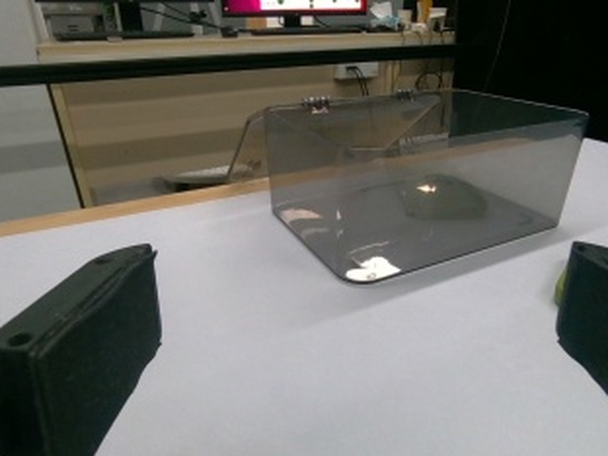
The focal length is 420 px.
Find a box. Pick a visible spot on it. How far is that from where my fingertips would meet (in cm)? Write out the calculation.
Where the fingertips would meet: at (348, 261), depth ~ 11.4 cm
Box: at (419, 178), depth ~ 27.9 cm
Forward = object depth - fingertip depth = 27.9 - 11.4 = 16.5 cm
Right of the fingertips ~ 6.1 cm
Down from the fingertips ~ -4.4 cm
Distance = sqrt(forward**2 + right**2 + down**2) = sqrt(16.5**2 + 6.1**2 + (-4.4)**2) = 18.1 cm
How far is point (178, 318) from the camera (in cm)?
27.0
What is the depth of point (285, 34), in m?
1.674
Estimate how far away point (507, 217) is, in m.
0.336
